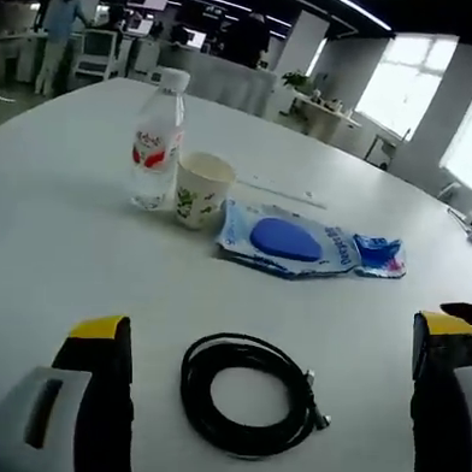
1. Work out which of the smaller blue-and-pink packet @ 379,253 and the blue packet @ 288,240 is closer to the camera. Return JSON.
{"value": "blue packet"}
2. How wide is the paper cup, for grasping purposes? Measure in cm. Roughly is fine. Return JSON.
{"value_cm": 6}
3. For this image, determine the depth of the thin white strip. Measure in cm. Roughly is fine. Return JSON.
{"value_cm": 51}
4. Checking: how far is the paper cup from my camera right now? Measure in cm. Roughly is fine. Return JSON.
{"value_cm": 28}
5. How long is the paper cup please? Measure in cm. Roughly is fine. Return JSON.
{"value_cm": 10}
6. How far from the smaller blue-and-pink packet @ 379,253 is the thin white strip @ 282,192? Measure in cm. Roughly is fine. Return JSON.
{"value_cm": 22}
